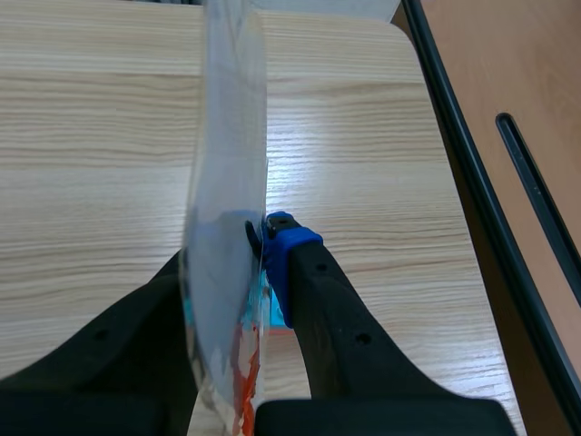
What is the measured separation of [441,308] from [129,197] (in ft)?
0.745

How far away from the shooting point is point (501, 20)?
0.386 meters

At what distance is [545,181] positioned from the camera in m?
0.311

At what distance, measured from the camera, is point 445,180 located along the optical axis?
0.955 feet

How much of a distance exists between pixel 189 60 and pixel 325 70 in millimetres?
114

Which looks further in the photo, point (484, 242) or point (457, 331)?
point (484, 242)

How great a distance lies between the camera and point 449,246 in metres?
0.269

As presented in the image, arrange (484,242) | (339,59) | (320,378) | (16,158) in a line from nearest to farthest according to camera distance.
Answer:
(320,378) < (16,158) < (484,242) < (339,59)

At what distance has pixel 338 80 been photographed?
30.6 cm

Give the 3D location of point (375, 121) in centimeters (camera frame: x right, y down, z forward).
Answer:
(6.7, -8.0, 29.9)

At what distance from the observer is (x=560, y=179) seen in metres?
0.316

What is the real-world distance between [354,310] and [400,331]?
18.1 centimetres

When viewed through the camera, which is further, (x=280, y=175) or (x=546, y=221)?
(x=546, y=221)

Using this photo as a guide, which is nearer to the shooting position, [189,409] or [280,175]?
[189,409]

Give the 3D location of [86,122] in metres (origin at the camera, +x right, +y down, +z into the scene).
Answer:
(-0.146, -0.066, 0.245)

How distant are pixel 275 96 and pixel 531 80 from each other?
0.885 ft

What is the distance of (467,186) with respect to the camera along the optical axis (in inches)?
11.84

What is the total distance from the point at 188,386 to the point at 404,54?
0.341 m

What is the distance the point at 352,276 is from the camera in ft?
0.803

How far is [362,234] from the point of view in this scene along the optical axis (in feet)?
0.846

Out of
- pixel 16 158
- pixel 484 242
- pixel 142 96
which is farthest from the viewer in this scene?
pixel 484 242

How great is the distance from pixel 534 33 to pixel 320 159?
0.314 m

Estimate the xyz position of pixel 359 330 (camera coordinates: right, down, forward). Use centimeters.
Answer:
(1.3, 2.2, 7.0)
